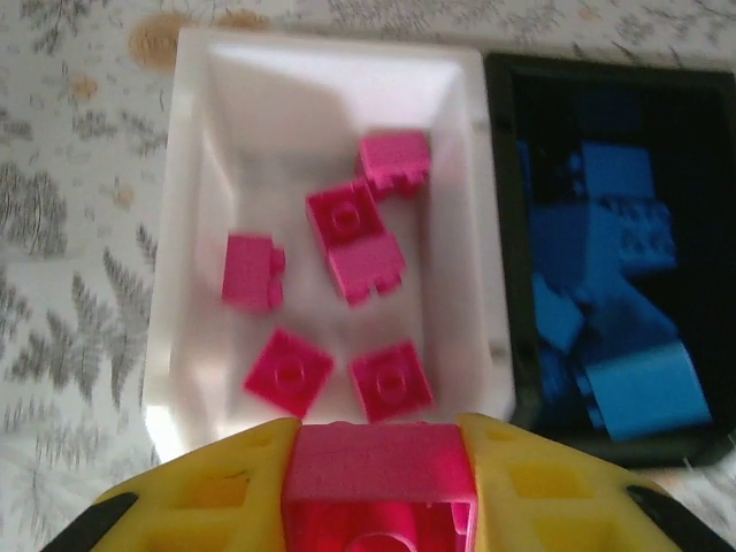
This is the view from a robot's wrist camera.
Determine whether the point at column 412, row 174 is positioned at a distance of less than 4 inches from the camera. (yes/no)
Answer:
No
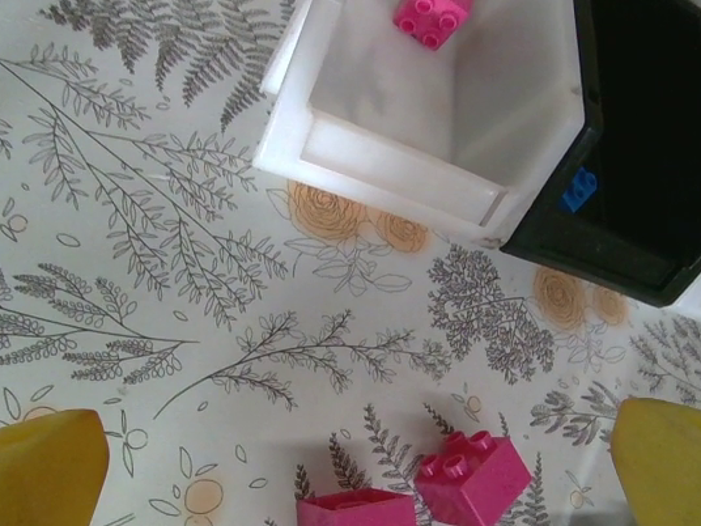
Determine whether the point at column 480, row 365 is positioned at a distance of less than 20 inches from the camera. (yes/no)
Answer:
Yes
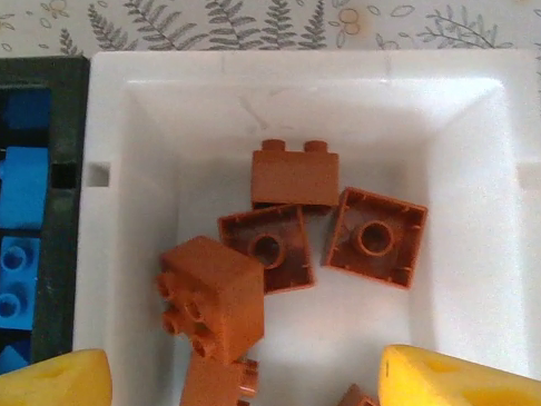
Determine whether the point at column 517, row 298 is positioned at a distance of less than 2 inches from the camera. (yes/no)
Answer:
No
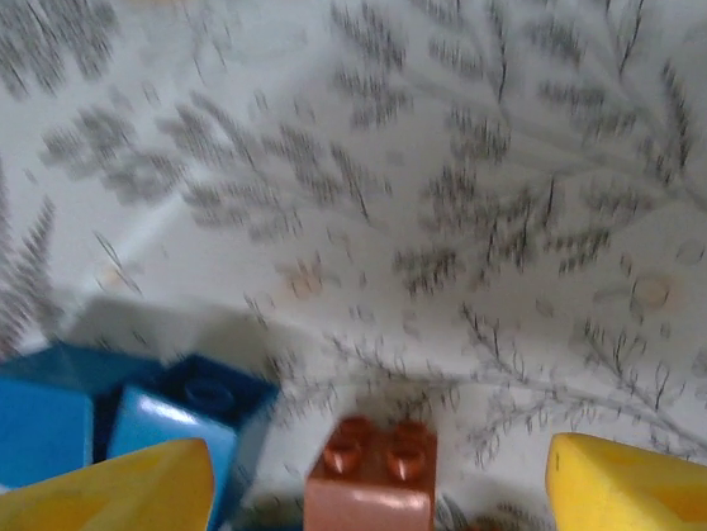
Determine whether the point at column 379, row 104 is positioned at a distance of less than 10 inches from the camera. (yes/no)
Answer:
Yes
